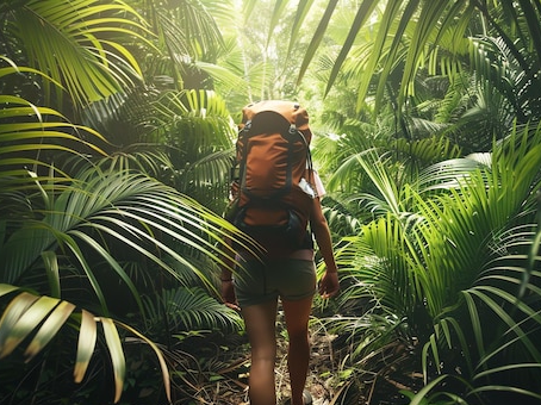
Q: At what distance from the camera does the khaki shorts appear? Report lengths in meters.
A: 2.18 meters.
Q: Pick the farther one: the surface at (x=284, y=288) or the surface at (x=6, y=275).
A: The surface at (x=284, y=288).
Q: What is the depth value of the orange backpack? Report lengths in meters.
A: 2.17 meters.
